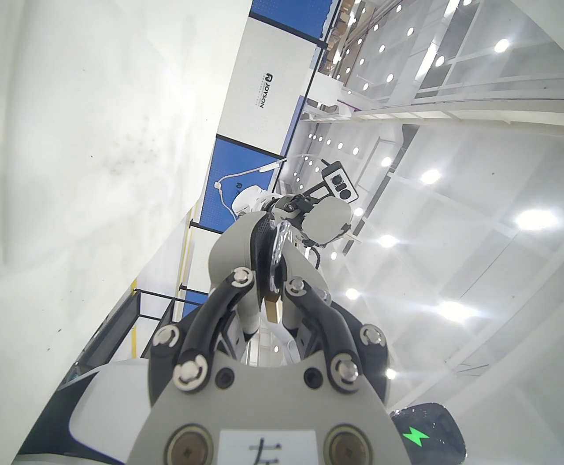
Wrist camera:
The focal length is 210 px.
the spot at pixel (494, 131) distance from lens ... 3.4 m.
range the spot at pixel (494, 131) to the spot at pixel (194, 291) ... 6.3 m.
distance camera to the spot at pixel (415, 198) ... 4.6 m.
